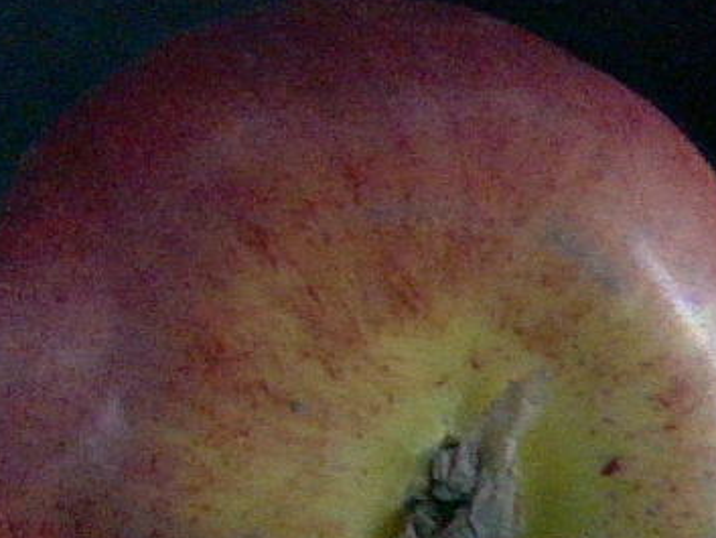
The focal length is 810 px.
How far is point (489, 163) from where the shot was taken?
0.058m

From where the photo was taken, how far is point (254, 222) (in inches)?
2.15

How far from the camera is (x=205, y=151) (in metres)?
0.056

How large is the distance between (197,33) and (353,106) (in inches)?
0.68

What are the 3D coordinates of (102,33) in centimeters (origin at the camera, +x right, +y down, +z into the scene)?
(-3.7, -3.4, 11.3)

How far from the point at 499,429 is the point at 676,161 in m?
0.025

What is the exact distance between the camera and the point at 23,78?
11.1 cm

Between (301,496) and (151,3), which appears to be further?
(151,3)

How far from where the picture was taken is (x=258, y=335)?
5.4 cm

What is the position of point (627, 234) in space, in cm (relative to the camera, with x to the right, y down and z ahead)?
(1.9, -0.3, 6.1)

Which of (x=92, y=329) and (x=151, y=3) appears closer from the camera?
(x=92, y=329)

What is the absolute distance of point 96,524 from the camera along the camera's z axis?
2.17 inches

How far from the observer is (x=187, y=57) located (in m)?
0.061

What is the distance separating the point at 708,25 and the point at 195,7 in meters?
0.081

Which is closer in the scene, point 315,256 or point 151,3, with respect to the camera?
point 315,256

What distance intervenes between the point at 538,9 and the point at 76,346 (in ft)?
0.324

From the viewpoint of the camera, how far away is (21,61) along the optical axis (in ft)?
0.363

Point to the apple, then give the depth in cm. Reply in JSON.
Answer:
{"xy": [376, 380], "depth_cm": 5.7}
